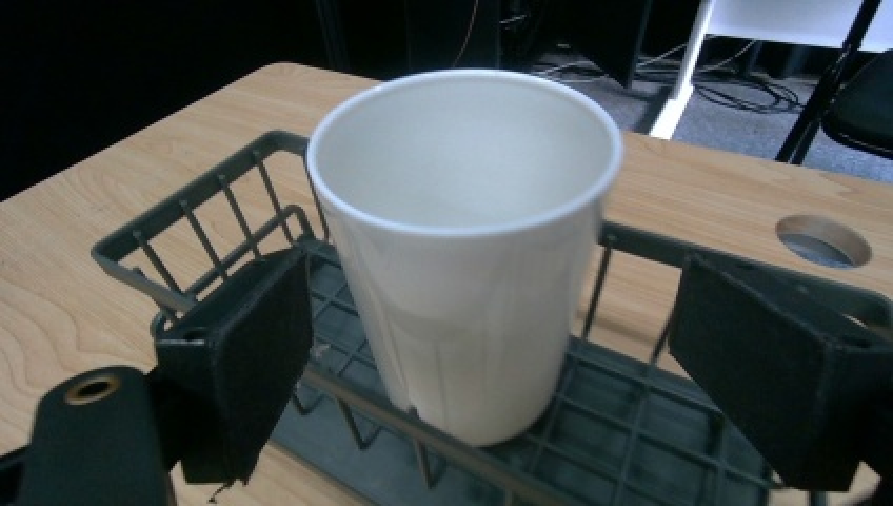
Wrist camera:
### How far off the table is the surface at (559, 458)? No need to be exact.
3 cm

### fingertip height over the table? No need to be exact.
12 cm

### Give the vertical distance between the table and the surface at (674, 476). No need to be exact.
3 cm

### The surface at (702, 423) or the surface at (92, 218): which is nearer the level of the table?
The surface at (92, 218)

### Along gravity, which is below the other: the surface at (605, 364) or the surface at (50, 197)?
The surface at (50, 197)

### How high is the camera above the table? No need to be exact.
20 cm

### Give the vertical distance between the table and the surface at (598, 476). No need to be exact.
3 cm

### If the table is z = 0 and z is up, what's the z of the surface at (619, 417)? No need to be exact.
3 cm

